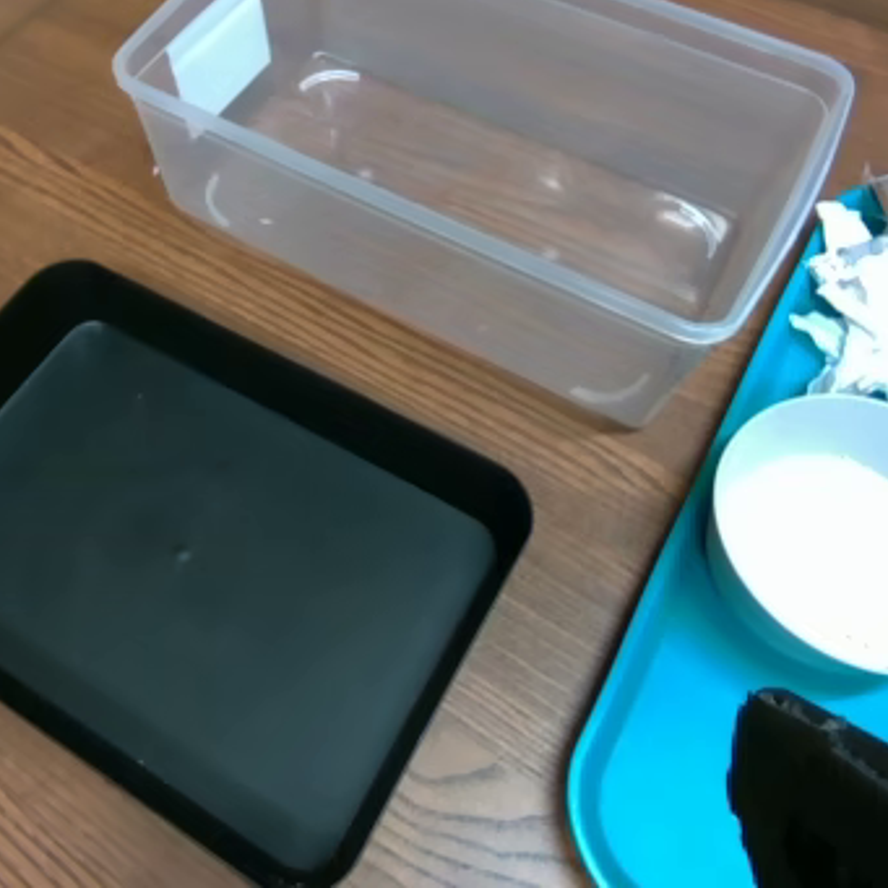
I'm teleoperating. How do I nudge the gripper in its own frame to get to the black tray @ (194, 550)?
left 2.5 inches, down 6.0 inches and forward 10.0 inches
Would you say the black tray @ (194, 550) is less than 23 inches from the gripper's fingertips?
yep
